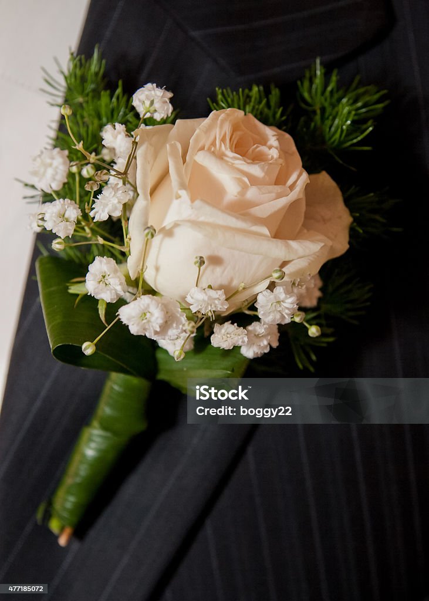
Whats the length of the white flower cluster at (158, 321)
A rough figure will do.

0.02 m

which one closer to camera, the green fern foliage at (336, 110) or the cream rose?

the cream rose

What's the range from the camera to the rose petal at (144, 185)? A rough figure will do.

0.16 m

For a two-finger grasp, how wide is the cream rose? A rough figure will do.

0.05 m

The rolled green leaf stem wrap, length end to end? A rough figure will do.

0.06 m

